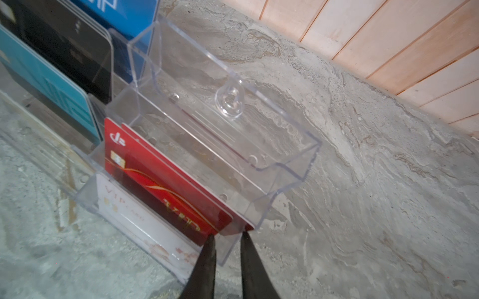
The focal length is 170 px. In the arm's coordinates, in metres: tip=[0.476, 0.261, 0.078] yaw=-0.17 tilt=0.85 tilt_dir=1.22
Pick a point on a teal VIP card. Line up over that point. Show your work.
Teal VIP card: pixel (57, 89)
Where the gripper would land: (212, 232)
Offset right in the picture: about -0.118 m
Offset up in the picture: about 0.090 m
Picture right, in the arm's axes = (cos(yaw), sin(yaw)) = (cos(-0.17), sin(-0.17)) = (0.986, -0.169)
Picture up, in the arm's axes = (-sin(yaw), cos(yaw)) = (0.169, 0.986)
Move = offset right * picture right + offset up * picture up = -0.118 * (0.986, -0.169) + 0.090 * (0.169, 0.986) = (-0.101, 0.109) m
New position = tip + move = (0.476, 0.261) + (-0.101, 0.109) = (0.375, 0.370) m
Distance to move = sqrt((-0.101)^2 + 0.109^2) = 0.149 m
Lined up already (within 0.02 m)? 0.149 >= 0.02, so no
